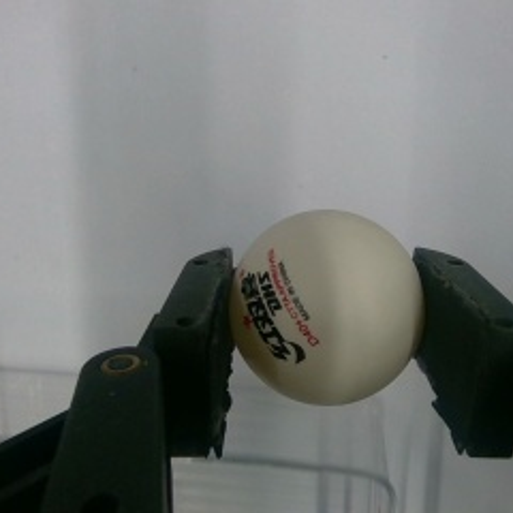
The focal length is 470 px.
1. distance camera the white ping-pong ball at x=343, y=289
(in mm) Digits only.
76
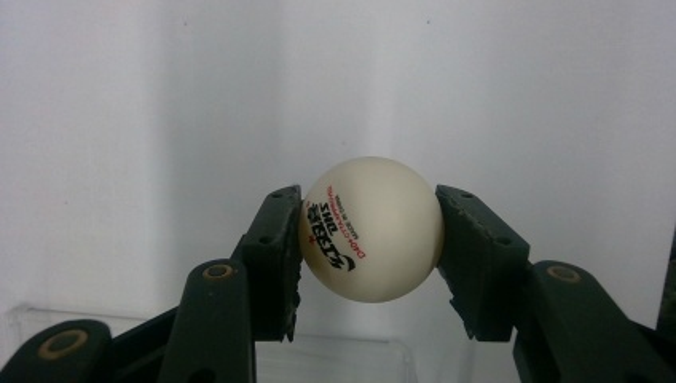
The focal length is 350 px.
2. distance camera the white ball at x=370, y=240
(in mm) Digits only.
75
